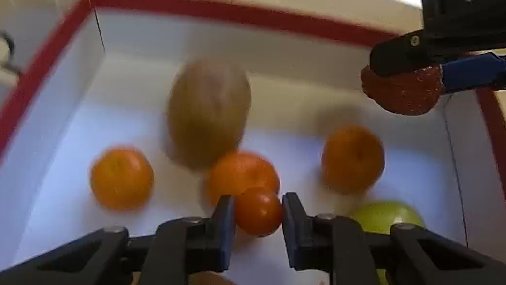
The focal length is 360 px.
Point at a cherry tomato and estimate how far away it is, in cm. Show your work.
Location: (258, 211)
Edges: (258, 187), (258, 237)
Apparent size = 237 − 187 = 50 px
Real size ≈ 2.0 cm
Distance from the camera = focal length × real size ÷ apparent size = 360 × 2.0 ÷ 50 = 14.4 cm
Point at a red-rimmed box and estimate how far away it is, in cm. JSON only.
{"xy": [15, 97], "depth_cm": 16.8}
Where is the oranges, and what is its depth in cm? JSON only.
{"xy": [121, 177], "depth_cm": 18.6}
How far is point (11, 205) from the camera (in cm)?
16.8
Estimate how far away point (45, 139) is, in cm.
20.4
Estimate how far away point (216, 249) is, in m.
0.093
